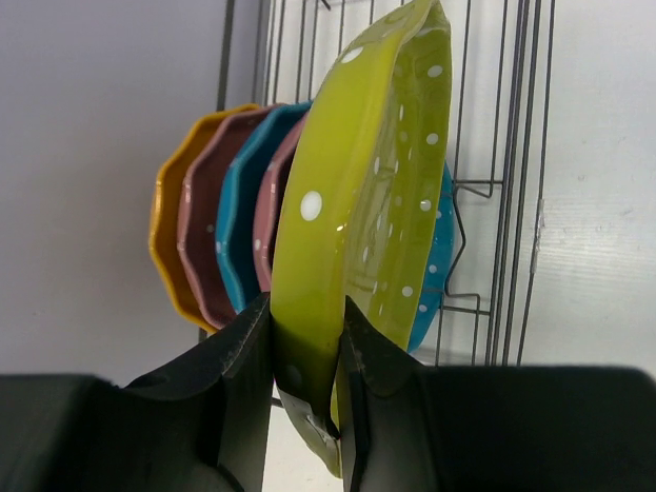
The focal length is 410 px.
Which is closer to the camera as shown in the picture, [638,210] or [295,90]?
[638,210]

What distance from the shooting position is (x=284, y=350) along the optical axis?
0.366ft

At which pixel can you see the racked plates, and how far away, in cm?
(237, 205), 24.7 cm

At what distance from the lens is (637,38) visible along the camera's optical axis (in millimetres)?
324

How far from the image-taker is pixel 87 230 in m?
0.323

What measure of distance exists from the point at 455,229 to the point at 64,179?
1.063 ft

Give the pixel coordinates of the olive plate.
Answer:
(369, 205)

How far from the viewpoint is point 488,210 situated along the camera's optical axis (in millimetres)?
366

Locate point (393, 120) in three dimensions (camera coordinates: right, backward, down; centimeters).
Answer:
(3.0, -18.9, -5.7)

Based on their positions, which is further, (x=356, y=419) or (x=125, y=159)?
(x=125, y=159)

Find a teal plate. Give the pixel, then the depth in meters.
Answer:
(437, 280), 0.351 meters

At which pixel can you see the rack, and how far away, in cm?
[508,205], 35.8 cm

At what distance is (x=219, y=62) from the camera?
44.0 centimetres

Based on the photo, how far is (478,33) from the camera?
37.4 cm

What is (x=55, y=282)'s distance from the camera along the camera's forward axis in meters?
0.303

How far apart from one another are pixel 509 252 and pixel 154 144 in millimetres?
331

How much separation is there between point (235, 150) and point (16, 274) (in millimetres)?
175

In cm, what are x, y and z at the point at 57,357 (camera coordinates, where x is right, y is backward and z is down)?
(-20.8, -30.8, 8.6)

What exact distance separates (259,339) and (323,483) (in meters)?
0.389

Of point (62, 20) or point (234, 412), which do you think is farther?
point (62, 20)

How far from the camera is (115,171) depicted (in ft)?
1.120
